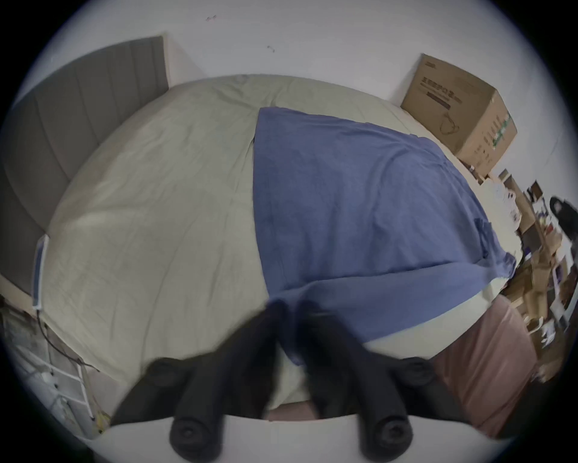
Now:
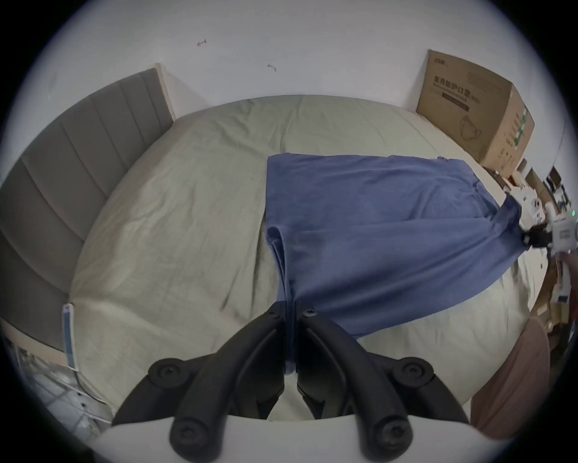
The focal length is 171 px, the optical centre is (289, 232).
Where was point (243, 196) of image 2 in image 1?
[236, 129]
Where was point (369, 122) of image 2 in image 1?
[352, 102]
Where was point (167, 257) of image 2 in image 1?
[158, 168]
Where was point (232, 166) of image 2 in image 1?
[227, 112]
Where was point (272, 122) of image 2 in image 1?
[265, 90]
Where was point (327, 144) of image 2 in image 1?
[311, 108]
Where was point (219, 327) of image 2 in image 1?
[200, 213]
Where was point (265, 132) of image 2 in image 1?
[258, 95]
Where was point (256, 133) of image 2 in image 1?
[250, 96]
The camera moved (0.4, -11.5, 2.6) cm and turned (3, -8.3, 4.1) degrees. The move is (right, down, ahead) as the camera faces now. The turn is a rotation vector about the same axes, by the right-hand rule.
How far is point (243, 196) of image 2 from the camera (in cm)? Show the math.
In image 1: (236, 129)
Lens distortion: too large to triangulate
Estimated depth ≈ 27.6 cm
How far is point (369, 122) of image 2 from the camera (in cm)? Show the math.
In image 1: (352, 102)
Lens distortion: too large to triangulate
Estimated depth ≈ 47.7 cm
